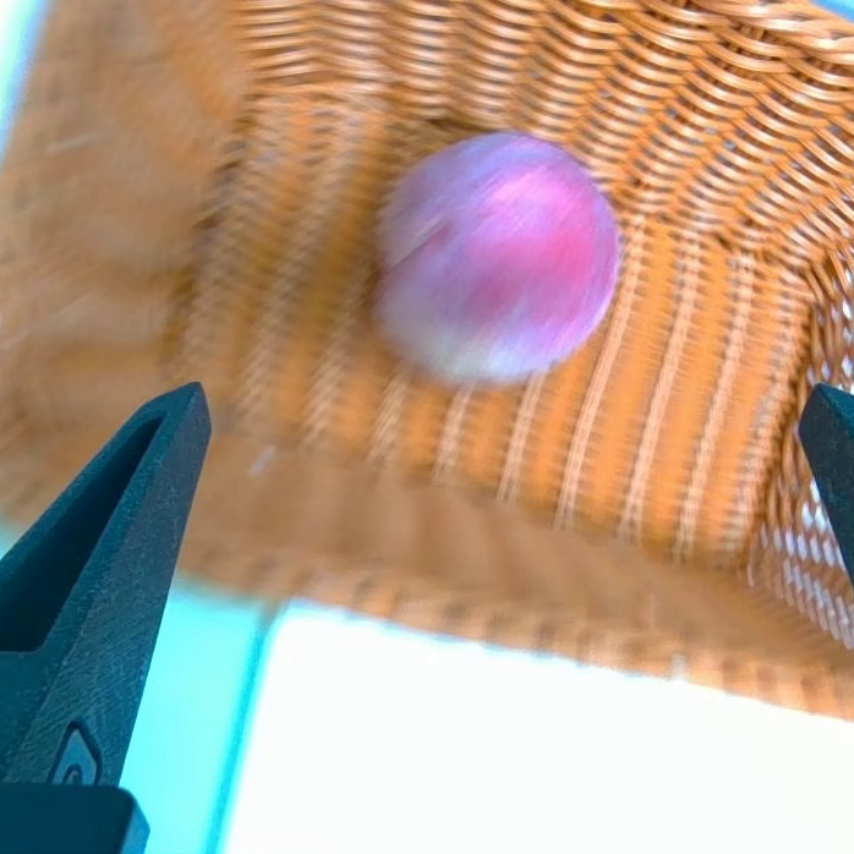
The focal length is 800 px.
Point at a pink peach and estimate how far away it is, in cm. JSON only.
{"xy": [497, 255], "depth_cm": 21.9}
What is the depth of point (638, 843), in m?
0.30
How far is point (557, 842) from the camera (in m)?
0.30
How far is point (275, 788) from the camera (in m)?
0.28
